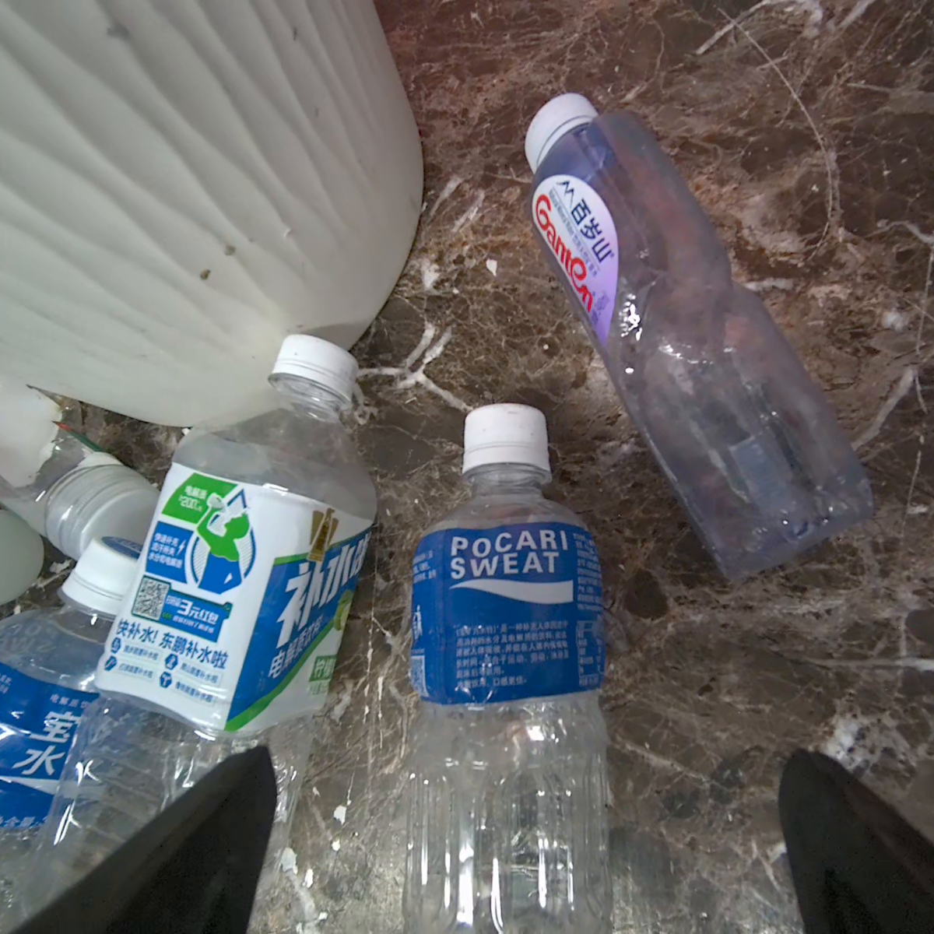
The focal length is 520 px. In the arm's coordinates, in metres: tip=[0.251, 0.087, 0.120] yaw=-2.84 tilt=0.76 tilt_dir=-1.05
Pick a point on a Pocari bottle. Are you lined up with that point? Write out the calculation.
Pocari bottle: pixel (506, 828)
Going straight down, the gripper lands at: (558, 730)
Offset right in the picture ~ -0.014 m
Offset up in the picture ~ -0.023 m
Picture right, in the arm's axes = (cos(yaw), sin(yaw)) = (cos(-2.84), sin(-2.84)) = (-0.955, -0.297)
Picture up, in the arm's axes = (-sin(yaw), cos(yaw)) = (0.297, -0.955)
Move = offset right * picture right + offset up * picture up = -0.014 * (-0.955, -0.297) + (-0.023) * (0.297, -0.955) = (0.007, 0.026) m
Target = tip + move = (0.251, 0.087) + (0.007, 0.026) = (0.258, 0.113) m
Length of the move = sqrt(0.007**2 + 0.026**2) = 0.027 m
Lined up (within 0.02 m)? 0.027 >= 0.02, so no
